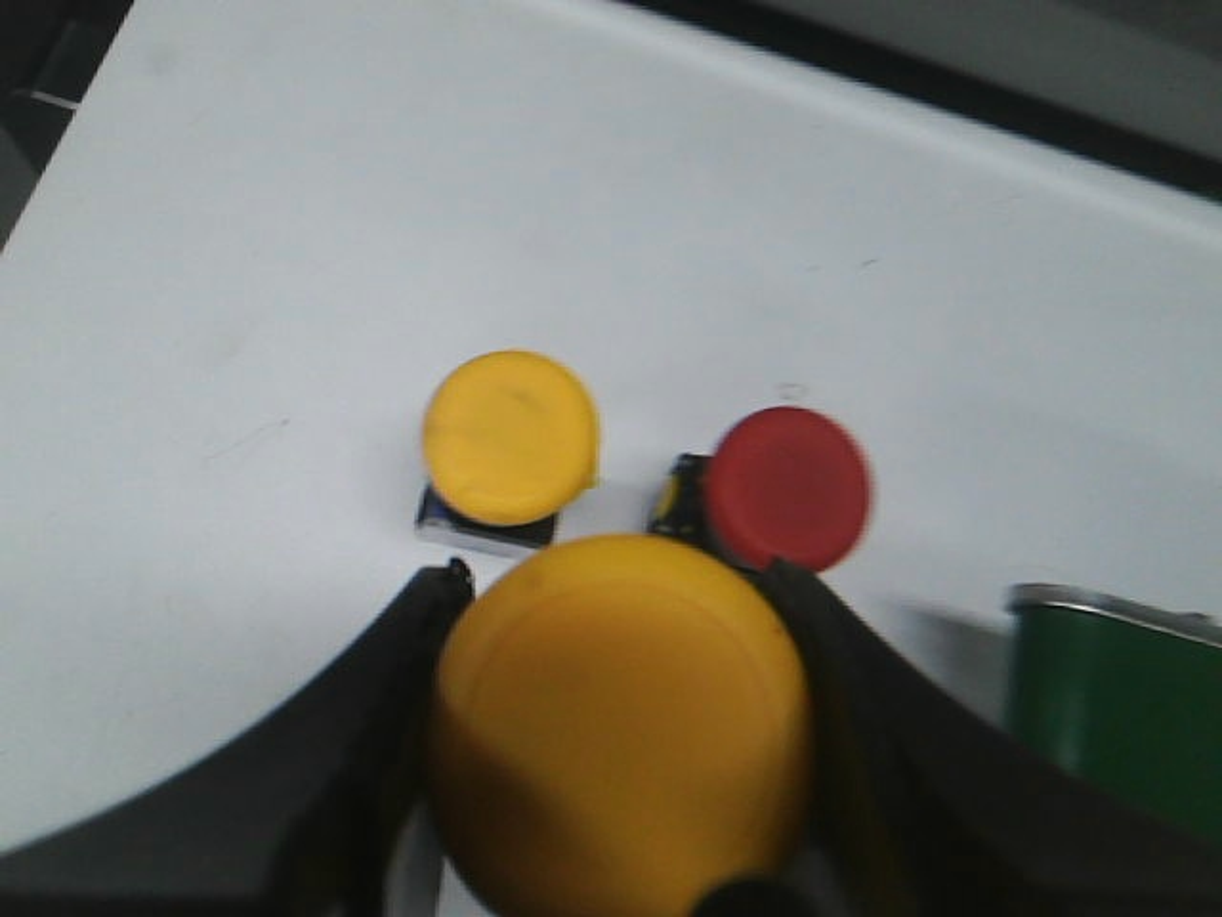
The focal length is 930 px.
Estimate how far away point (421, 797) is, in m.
0.10
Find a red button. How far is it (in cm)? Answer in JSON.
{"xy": [787, 482], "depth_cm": 19.3}
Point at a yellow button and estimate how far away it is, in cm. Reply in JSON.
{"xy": [510, 421], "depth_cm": 18.8}
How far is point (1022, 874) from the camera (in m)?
0.06
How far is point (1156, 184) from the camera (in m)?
0.32
